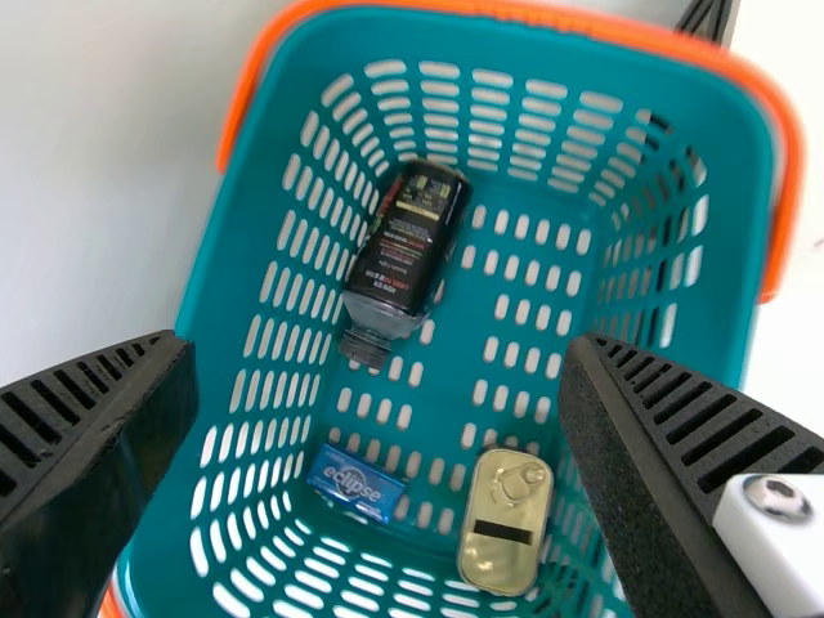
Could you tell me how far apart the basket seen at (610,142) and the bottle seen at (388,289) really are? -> 18.3 cm
